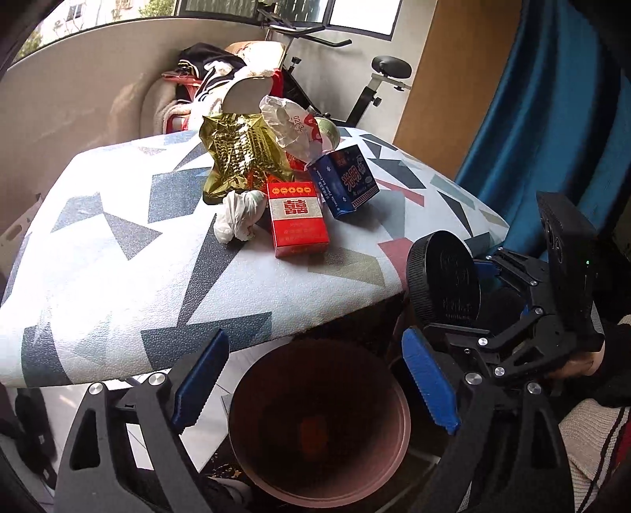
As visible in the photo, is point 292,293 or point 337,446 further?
point 337,446

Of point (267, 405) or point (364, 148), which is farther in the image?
point (364, 148)

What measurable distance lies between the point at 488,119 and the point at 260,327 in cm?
90.0

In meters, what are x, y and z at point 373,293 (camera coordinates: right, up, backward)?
(0.063, -0.033, -0.253)

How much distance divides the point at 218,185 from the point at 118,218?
159 mm

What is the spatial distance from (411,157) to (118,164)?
76.0 centimetres

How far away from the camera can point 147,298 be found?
186 mm

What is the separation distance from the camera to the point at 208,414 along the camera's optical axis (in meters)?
0.505

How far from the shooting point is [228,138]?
268 millimetres

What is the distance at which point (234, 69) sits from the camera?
2.581ft

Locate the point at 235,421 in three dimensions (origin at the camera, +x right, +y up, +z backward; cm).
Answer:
(-10.3, -20.8, -25.6)

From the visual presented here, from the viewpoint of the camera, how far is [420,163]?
625 millimetres

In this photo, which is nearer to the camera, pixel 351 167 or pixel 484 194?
pixel 351 167

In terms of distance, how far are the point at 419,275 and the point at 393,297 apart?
0.106 m

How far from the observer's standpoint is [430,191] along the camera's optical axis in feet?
1.538

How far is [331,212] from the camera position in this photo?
320 mm

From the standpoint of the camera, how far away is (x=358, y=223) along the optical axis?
0.324 metres

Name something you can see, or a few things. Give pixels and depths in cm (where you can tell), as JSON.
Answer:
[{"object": "blue curtain", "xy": [552, 118]}, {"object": "exercise bike", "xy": [373, 84], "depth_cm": 94.3}]
